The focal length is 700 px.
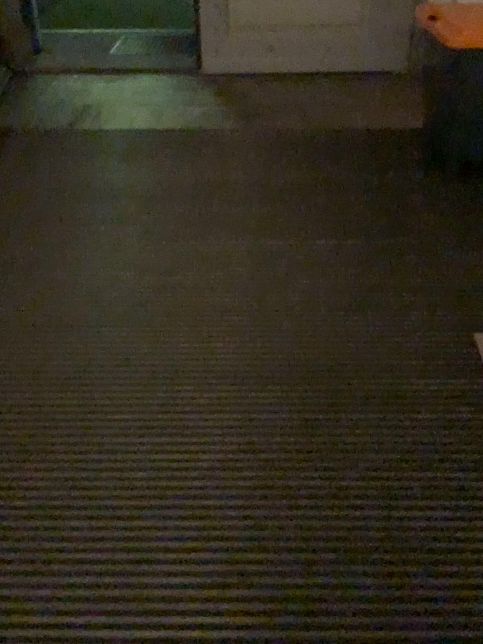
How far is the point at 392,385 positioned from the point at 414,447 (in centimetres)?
27

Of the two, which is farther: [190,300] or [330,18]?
[330,18]

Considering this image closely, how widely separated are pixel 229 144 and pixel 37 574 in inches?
114

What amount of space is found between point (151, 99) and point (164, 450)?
343 cm

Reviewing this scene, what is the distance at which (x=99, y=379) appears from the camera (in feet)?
7.27

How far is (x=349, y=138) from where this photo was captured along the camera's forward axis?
160 inches

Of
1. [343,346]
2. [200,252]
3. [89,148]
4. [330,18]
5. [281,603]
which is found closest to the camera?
[281,603]

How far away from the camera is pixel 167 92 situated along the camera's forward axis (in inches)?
193

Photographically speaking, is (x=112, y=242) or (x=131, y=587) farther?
(x=112, y=242)

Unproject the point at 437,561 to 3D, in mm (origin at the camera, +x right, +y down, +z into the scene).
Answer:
(453, 552, 1613)

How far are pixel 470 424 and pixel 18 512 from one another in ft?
4.10

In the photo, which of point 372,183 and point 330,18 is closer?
point 372,183

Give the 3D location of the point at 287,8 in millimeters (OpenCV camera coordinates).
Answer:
(325, -2196, 4824)

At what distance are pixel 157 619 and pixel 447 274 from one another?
1.77 metres

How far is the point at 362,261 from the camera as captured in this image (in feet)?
9.31

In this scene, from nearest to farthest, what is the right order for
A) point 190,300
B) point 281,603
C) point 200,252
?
point 281,603 → point 190,300 → point 200,252

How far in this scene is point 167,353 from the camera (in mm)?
2329

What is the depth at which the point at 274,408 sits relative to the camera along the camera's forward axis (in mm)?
2085

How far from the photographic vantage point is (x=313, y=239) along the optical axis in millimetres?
3012

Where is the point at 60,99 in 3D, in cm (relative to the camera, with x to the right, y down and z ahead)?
(-126, -155, 484)

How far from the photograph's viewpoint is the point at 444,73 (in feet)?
10.4

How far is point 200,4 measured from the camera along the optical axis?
16.1 ft

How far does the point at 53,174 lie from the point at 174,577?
264 cm
